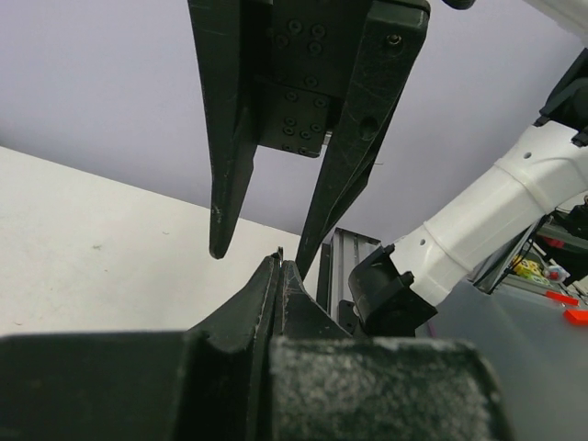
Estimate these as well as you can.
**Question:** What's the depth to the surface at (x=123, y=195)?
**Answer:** 622 millimeters.

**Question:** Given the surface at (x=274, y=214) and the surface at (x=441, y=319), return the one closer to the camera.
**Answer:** The surface at (x=441, y=319).

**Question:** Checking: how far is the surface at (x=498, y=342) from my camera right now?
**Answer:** 562 millimeters.

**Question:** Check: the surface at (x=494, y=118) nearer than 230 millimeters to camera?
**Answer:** Nope.

